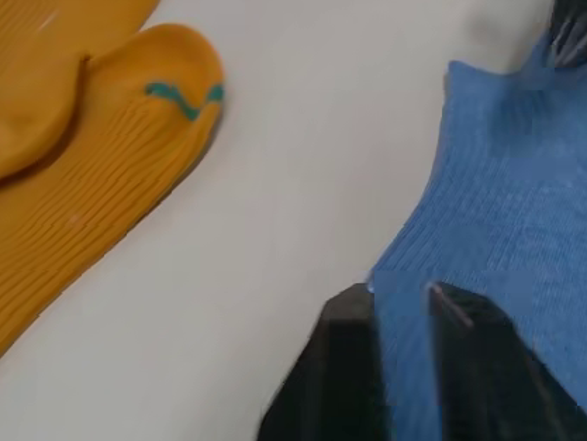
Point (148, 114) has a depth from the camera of 8 in.
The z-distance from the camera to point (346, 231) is 7 in.
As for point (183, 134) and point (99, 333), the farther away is point (183, 134).
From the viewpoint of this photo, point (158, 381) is 6 in away.
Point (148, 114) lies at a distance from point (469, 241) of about 5 in.
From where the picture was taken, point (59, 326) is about 6 in away.
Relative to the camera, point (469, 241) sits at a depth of 6 in.
